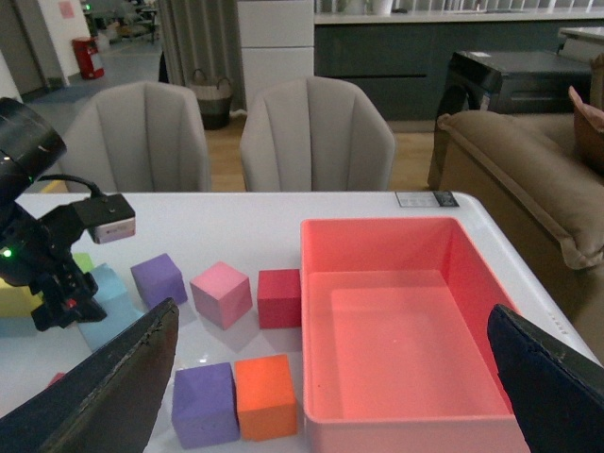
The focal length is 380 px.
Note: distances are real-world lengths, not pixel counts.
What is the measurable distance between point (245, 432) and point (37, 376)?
293mm

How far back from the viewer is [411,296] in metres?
0.592

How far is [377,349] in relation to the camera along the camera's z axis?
50.6 cm

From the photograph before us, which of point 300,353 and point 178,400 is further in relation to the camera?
point 300,353

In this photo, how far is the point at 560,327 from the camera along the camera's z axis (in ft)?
1.792

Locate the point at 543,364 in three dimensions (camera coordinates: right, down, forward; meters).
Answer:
(0.051, 0.029, 0.079)

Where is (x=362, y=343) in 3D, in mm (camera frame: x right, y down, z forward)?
(83, 154, 515)

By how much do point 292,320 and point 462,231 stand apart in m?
0.286

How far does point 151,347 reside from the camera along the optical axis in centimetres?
8.3

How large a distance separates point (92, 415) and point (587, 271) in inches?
44.07

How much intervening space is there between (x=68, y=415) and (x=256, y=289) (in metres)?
0.560

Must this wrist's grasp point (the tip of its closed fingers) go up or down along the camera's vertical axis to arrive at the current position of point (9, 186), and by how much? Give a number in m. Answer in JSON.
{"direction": "up", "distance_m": 0.058}

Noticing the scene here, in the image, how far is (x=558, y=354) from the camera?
0.078 meters

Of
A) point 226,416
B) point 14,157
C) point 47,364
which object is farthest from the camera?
point 47,364

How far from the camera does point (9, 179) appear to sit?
292 millimetres

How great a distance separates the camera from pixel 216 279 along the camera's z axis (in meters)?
0.542

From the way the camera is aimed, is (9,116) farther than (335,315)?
No

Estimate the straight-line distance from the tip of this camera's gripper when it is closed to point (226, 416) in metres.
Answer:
0.334

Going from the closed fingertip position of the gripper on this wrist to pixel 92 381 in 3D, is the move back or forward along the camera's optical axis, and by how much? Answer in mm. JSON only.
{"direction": "back", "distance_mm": 32}

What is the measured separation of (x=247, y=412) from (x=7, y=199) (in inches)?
11.29

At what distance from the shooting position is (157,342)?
8.6 cm

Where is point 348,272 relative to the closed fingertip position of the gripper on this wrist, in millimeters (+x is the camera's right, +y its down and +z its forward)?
(71, 48, 542)

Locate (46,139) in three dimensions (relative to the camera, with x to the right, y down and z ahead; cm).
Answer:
(-21.2, -7.6, 30.9)

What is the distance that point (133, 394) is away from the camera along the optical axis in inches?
3.05

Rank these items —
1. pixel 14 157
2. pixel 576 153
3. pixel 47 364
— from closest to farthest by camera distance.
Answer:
pixel 14 157, pixel 47 364, pixel 576 153

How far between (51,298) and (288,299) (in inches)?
10.63

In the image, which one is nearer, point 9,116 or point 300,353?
point 9,116
